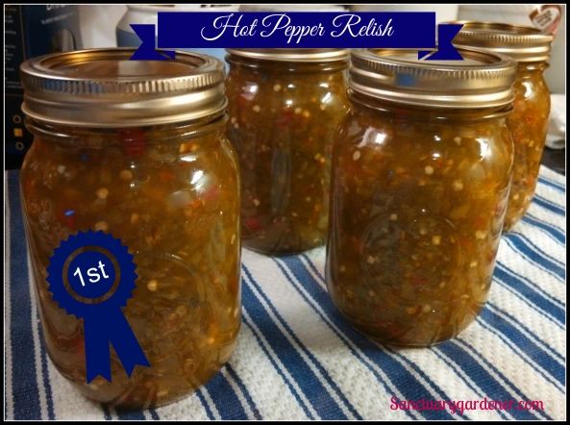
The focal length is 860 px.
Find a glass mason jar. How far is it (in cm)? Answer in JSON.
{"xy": [142, 202], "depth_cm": 31.0}
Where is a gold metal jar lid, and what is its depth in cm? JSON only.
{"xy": [120, 88], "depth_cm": 29.7}
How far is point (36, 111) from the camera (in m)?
0.31
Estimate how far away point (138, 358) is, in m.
0.33
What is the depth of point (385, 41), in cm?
37.0
